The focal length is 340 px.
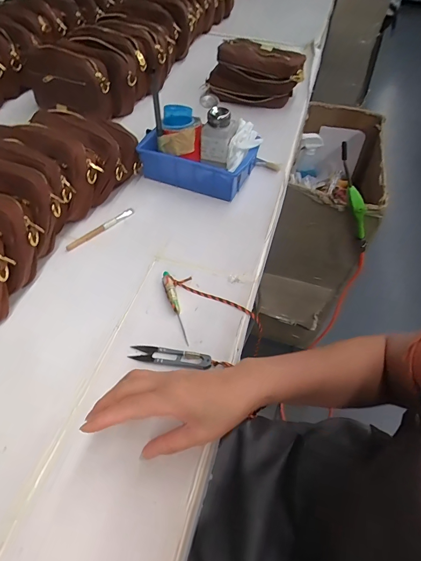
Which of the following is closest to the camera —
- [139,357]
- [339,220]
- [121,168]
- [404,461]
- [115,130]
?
[139,357]

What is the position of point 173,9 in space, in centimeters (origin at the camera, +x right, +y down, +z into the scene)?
(-10.3, -75.2, 94.6)

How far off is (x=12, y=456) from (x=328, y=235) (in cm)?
74.3

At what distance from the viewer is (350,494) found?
19.23 inches

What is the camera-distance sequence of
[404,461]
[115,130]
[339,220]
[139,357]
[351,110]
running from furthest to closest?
1. [351,110]
2. [339,220]
3. [115,130]
4. [404,461]
5. [139,357]

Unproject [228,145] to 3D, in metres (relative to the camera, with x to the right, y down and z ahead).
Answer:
(0.032, -0.243, 0.613)

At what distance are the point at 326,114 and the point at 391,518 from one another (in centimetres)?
95.5

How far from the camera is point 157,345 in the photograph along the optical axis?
1.431 feet

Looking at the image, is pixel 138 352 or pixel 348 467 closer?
pixel 138 352

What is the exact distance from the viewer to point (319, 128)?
3.334 ft

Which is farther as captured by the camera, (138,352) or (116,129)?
(116,129)

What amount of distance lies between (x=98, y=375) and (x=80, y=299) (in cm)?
15.1

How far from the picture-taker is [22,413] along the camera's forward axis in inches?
15.15

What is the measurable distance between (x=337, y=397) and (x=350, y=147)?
854 millimetres

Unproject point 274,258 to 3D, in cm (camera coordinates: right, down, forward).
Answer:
(17.8, -6.2, 95.3)

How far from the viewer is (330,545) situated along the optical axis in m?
0.466

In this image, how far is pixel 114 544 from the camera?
31.1cm

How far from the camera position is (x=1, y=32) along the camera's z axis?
2.708 feet

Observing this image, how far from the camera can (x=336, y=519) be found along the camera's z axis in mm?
480

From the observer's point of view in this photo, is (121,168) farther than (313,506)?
Yes

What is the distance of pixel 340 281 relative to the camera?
0.952 meters

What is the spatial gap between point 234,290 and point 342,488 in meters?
0.326

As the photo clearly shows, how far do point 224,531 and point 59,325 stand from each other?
36.9cm
